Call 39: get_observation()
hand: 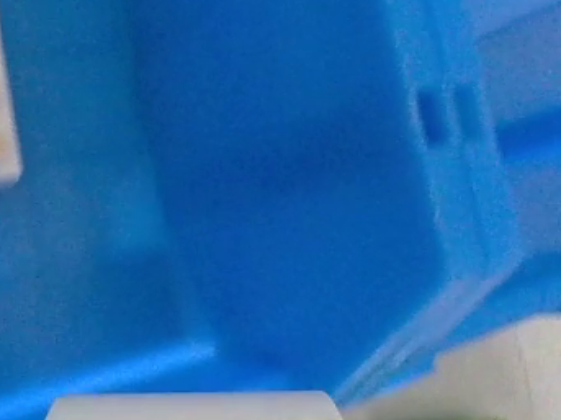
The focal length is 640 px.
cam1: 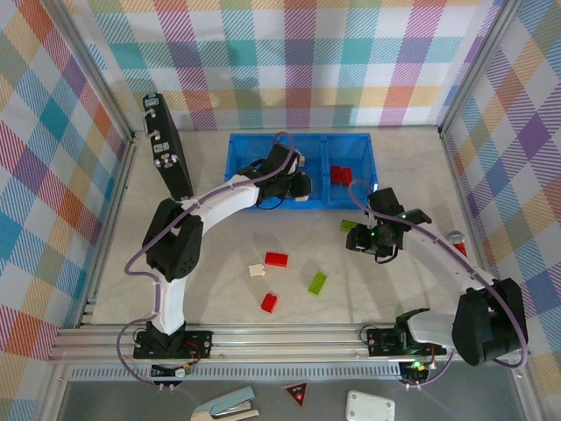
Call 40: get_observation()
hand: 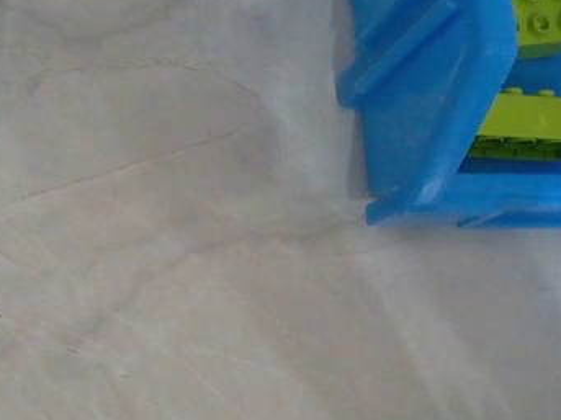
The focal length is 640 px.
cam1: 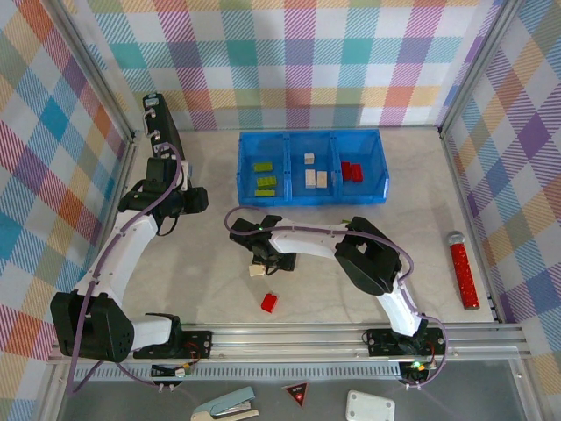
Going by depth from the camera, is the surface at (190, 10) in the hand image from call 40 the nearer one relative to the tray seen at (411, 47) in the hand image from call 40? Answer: no
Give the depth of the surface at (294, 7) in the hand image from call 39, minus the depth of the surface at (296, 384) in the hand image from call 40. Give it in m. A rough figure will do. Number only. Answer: -0.12
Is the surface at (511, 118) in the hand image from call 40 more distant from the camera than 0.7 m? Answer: no
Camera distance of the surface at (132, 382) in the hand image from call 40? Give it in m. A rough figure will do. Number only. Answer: 0.25
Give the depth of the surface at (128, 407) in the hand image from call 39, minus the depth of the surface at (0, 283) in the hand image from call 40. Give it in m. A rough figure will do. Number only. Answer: -0.18
